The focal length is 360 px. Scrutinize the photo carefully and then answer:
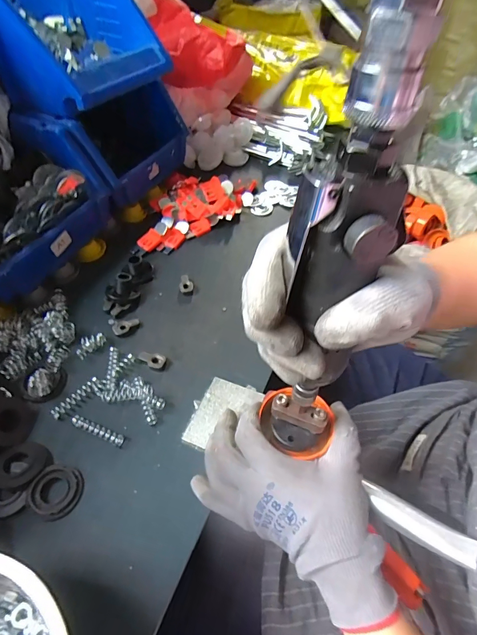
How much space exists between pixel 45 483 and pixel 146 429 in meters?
0.094

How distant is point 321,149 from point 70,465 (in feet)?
2.193

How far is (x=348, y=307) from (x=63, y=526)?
11.50 inches

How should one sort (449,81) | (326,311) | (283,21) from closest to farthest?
(326,311)
(283,21)
(449,81)

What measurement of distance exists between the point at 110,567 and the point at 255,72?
92.5cm

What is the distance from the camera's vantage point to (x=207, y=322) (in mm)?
443

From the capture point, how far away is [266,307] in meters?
0.164

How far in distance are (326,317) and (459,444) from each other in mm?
321

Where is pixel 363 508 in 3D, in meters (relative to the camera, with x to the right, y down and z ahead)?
(0.090, 0.138, 0.259)

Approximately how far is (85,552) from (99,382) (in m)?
0.149

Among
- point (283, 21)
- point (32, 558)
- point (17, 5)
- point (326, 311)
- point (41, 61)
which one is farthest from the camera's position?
point (283, 21)

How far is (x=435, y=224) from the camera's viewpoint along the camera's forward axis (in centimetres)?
76.6

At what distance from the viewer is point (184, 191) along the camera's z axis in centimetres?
58.0

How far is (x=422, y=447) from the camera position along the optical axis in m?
0.435

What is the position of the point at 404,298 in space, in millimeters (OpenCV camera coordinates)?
(73, -8, 157)

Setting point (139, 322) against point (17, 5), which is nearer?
point (139, 322)

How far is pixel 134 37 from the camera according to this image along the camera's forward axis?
1.655 feet

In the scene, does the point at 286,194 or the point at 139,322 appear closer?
the point at 139,322

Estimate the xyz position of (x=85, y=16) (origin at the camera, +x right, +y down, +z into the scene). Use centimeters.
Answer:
(-21.6, -42.6, 50.7)

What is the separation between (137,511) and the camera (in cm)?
30.5

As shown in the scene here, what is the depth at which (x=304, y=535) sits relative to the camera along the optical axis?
25.4cm

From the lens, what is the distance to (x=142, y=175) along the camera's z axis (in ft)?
1.757

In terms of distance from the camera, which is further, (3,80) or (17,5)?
(17,5)
